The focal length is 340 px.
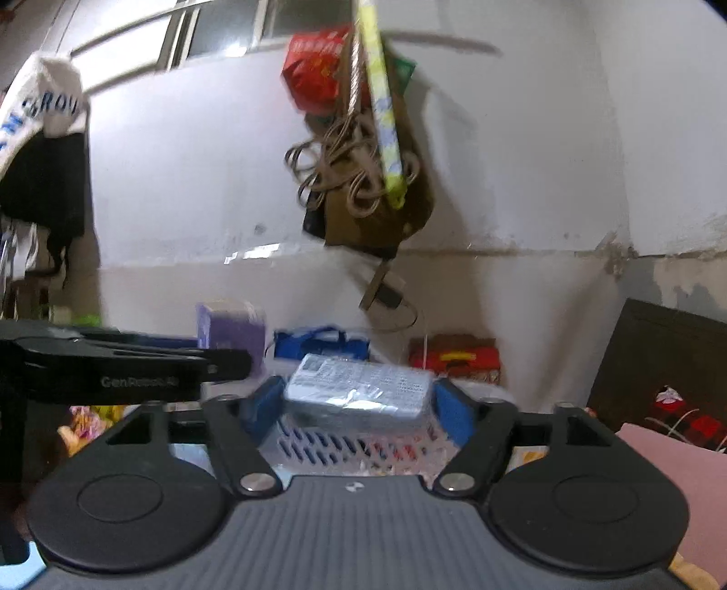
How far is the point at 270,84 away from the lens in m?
0.846

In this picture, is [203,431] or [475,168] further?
[475,168]

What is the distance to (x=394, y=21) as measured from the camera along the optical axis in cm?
80.8

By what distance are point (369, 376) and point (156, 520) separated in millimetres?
99

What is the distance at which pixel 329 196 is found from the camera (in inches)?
26.66

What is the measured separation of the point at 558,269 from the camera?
0.902 meters

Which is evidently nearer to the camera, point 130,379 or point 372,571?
point 372,571

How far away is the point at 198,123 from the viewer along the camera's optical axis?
0.860m

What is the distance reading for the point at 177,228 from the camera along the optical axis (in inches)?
35.53

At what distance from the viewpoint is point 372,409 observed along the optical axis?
0.118 m

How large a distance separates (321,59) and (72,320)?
115.9cm

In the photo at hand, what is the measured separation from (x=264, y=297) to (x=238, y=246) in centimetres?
16.5

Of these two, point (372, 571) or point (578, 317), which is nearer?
point (372, 571)

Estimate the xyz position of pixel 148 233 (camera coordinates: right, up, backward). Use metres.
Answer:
(-0.667, 0.215, -0.902)

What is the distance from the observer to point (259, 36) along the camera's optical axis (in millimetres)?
873

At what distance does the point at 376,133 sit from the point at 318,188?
16.8cm

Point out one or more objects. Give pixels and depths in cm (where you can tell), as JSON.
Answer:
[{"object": "pack", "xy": [359, 386], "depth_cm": 12.7}, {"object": "basket", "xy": [355, 443]}]

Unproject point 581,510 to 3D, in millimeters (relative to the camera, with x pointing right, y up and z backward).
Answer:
(38, -36, -40)
